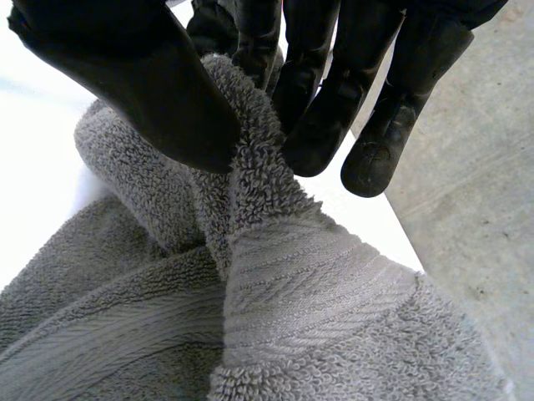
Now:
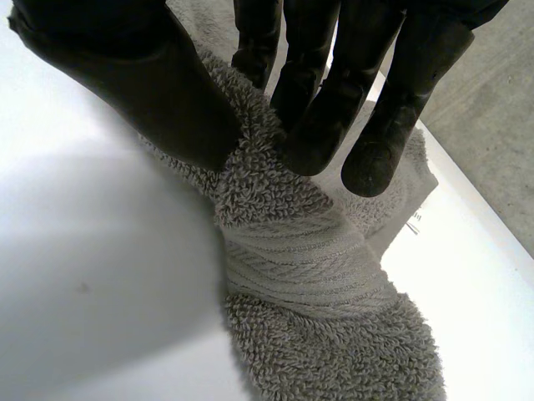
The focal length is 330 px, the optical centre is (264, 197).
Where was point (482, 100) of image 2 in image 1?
[444, 207]
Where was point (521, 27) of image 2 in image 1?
[477, 155]
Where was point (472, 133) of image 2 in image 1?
[433, 232]
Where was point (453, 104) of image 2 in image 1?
[421, 205]
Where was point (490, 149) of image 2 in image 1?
[445, 250]
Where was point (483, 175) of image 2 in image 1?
[437, 271]
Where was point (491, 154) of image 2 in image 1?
[446, 254]
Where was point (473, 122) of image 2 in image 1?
[435, 223]
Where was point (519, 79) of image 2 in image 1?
[472, 197]
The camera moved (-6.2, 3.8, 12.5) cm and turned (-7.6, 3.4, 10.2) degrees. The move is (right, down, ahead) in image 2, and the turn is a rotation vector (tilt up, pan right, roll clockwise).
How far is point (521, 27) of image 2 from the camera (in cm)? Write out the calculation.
In image 1: (477, 155)
Lens distortion: small
Without the rotation = (477, 155) rotated by (7.6, -3.4, -10.2) degrees = (442, 76)
Disparity in x = 442 − 521 = -79 px
Pixels from centre = 442 − 264 = 178 px
Depth = (focal length × move right − pixels from centre × move ahead) ÷ disparity = (330 × (-6.2) − 178 × 12.5) ÷ (-79) = (-2046 − 2225) ÷ (-79) = -4271 ÷ (-79) = 54.1 cm
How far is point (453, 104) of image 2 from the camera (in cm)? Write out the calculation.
In image 1: (421, 205)
Lens distortion: small
Without the rotation = (421, 205) rotated by (7.6, -3.4, -10.2) degrees = (394, 136)
Disparity in x = 394 − 453 = -59 px
Pixels from centre = 394 − 264 = 130 px
Depth = (focal length × move right − pixels from centre × move ahead) ÷ disparity = (330 × (-6.2) − 130 × 12.5) ÷ (-59) = (-2046 − 1625) ÷ (-59) = -3671 ÷ (-59) = 62.2 cm
